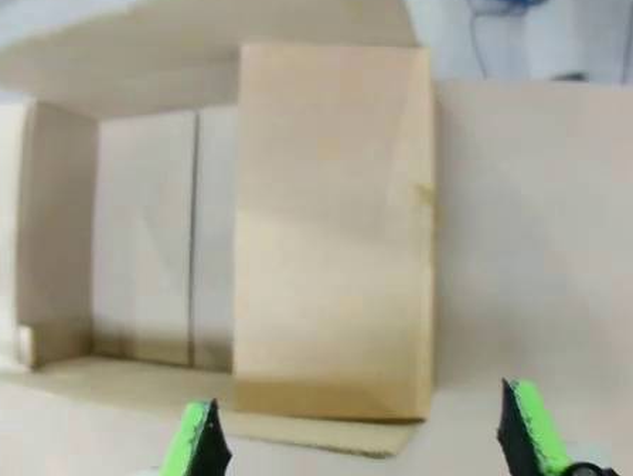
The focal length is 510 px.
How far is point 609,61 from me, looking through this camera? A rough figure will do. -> 1.17 meters
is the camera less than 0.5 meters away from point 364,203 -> Yes
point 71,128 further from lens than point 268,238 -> Yes
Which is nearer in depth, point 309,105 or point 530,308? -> Point 309,105
